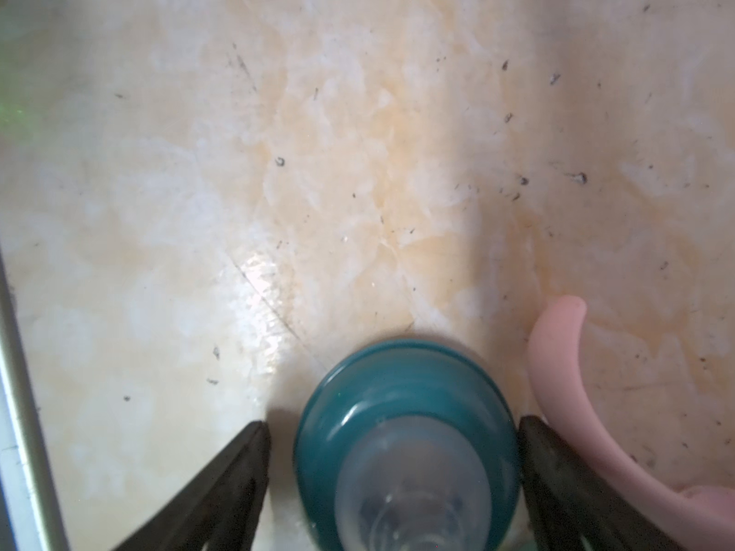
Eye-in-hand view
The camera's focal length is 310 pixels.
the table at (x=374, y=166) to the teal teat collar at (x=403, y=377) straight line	6.1 centimetres
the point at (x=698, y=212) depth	9.5 centimetres
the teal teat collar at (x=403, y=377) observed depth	8.2 centimetres
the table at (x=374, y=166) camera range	9.9 centimetres
